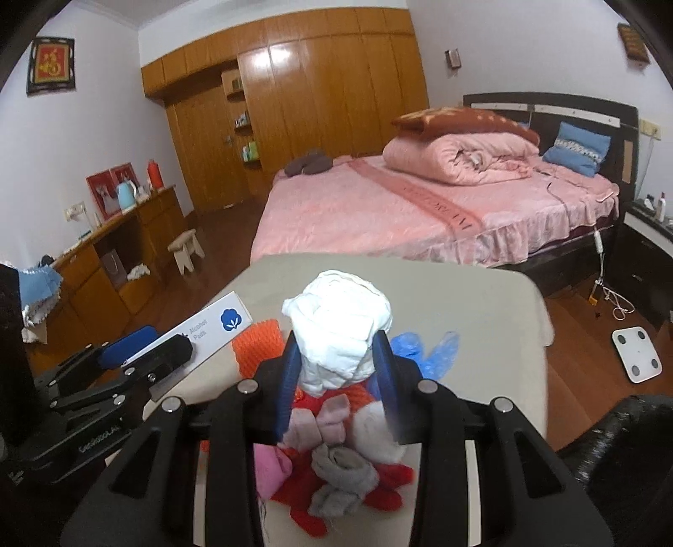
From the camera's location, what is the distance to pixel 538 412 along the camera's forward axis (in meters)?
0.180

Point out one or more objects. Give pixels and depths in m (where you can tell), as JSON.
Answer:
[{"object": "crumpled blue plastic bag", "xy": [438, 349]}, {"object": "plain beige cloth", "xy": [496, 303], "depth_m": 0.325}]

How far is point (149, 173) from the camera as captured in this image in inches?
72.71

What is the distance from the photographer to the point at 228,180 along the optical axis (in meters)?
3.301

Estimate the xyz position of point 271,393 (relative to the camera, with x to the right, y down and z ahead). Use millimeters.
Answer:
(-22, 40, 80)

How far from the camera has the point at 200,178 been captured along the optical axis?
3.212m

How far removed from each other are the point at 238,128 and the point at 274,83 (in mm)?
776

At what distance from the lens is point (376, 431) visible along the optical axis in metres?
0.178

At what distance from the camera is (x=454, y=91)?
2.110 meters

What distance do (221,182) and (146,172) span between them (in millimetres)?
1194

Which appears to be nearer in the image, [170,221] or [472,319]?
[472,319]

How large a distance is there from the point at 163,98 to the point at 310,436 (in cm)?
431.3

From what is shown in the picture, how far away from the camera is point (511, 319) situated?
29.4cm

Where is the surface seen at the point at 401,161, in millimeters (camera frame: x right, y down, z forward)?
(331, -596, 1223)

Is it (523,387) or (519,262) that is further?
(519,262)

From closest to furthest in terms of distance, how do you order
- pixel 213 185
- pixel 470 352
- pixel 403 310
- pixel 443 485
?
1. pixel 443 485
2. pixel 470 352
3. pixel 403 310
4. pixel 213 185

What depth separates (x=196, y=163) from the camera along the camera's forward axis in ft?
10.096

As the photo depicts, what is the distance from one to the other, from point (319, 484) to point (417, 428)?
0.538 ft
